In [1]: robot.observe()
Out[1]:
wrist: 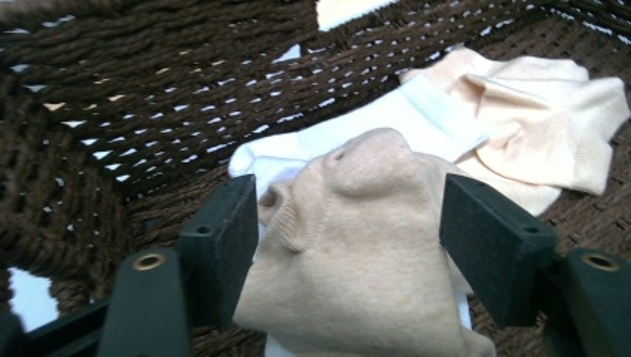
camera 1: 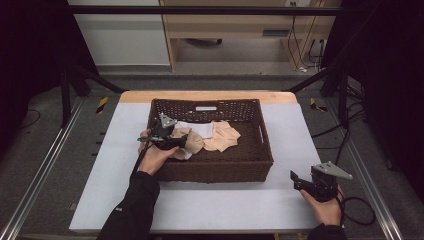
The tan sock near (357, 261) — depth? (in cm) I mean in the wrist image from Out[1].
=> 11.2
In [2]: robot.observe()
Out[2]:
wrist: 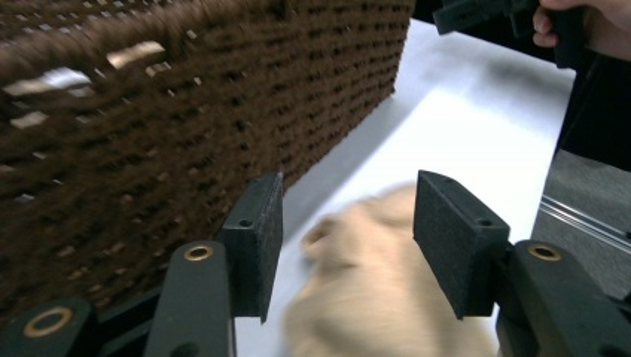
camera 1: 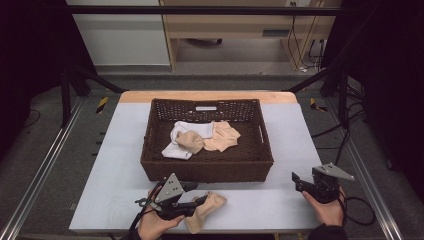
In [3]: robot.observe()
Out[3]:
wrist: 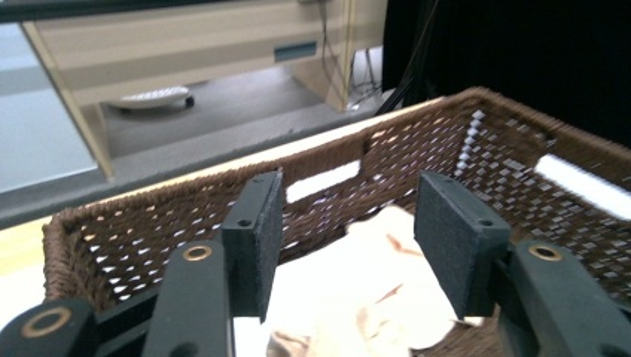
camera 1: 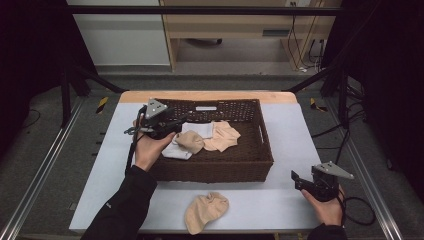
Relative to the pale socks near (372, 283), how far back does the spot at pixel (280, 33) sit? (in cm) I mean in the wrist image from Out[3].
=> 113.5
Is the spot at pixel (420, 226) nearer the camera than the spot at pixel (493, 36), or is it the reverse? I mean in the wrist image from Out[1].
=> spot at pixel (420, 226)
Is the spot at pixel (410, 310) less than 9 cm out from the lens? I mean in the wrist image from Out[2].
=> no
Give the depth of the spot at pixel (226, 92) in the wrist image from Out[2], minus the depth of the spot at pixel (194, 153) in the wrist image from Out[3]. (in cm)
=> -135.1
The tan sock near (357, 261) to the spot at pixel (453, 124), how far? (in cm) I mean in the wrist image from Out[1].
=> 13.2
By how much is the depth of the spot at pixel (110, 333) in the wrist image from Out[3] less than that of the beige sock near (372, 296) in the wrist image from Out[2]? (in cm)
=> 9.1
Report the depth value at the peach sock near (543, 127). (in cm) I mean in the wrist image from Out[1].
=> 19.3
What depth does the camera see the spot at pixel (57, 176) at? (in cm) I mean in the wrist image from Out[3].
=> 126.8
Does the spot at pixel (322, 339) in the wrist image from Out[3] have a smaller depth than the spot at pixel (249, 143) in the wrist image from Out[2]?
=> no
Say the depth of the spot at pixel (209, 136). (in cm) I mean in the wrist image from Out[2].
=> 12.8
